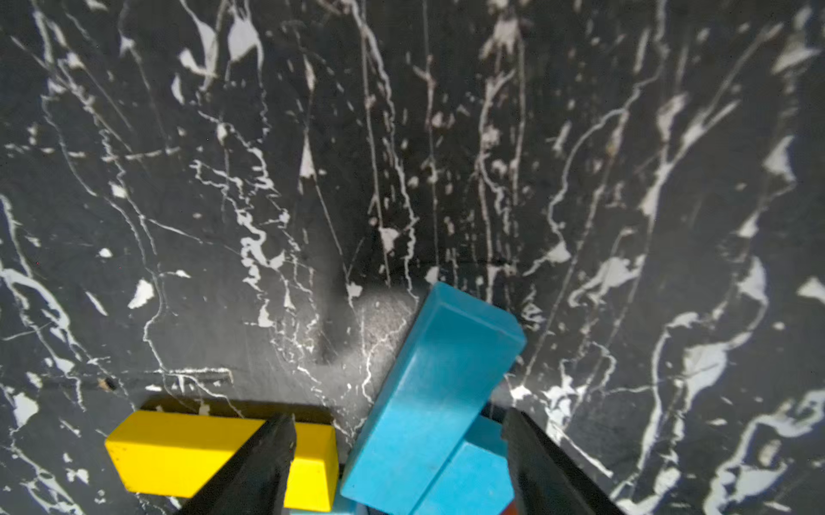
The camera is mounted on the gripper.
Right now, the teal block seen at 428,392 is 1.3 cm from the gripper tips.
